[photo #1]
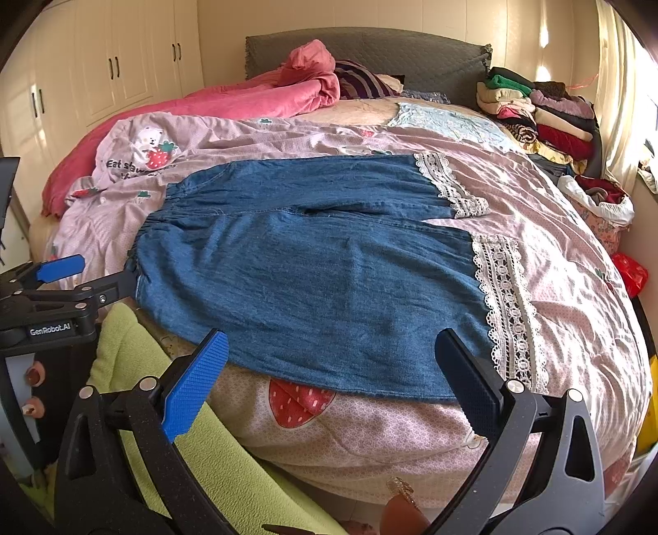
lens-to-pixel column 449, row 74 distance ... 140.9 centimeters
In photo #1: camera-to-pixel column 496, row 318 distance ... 20.3 centimeters
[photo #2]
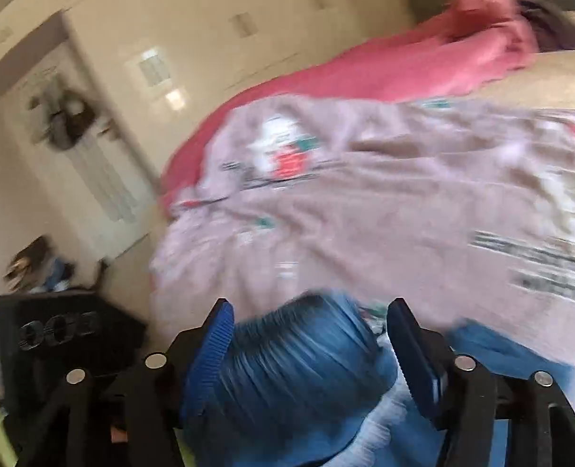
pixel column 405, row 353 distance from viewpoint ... 8.8 centimeters
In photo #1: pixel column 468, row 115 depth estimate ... 113.4 centimeters
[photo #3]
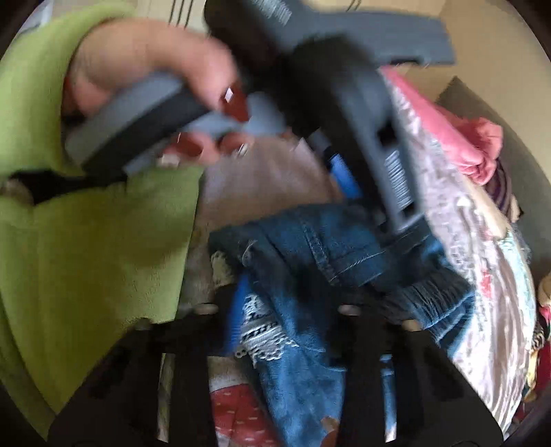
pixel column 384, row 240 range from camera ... 13.2 centimeters
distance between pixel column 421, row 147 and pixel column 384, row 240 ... 43.0 centimeters
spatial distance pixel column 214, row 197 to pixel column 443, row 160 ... 61.1 centimeters
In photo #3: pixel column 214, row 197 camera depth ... 18.2 centimeters
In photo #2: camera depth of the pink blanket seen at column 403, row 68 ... 63.1 centimeters
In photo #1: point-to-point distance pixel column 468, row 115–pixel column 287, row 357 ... 158.1 centimeters
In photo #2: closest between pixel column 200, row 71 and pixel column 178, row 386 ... pixel column 178, row 386
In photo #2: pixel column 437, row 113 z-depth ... 48.0 centimeters
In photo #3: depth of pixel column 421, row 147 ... 40.1 centimeters
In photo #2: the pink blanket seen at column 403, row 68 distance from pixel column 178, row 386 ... 80.5 centimeters
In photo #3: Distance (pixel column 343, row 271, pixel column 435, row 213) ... 26.3 centimeters
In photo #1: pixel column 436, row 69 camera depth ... 142.2 centimeters
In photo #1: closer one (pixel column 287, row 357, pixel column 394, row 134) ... pixel column 287, row 357
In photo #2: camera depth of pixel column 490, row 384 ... 5.9 centimeters
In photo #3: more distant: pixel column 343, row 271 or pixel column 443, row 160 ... pixel column 443, row 160
